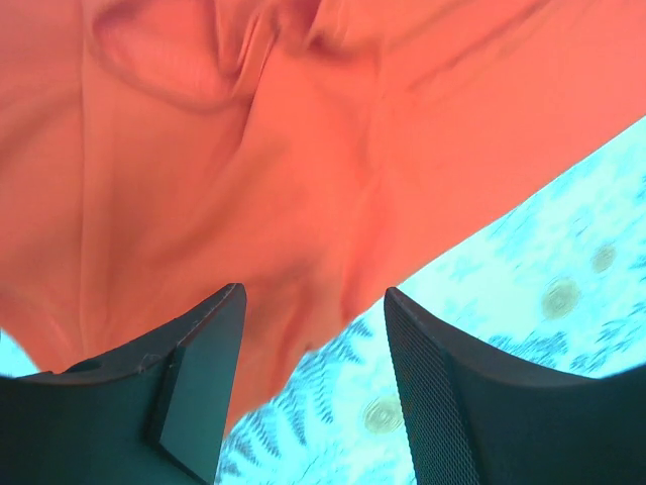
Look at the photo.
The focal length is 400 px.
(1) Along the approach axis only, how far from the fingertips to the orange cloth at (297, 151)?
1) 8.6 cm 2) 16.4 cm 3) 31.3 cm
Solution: 1
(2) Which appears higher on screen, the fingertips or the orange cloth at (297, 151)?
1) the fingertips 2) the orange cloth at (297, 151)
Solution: 2
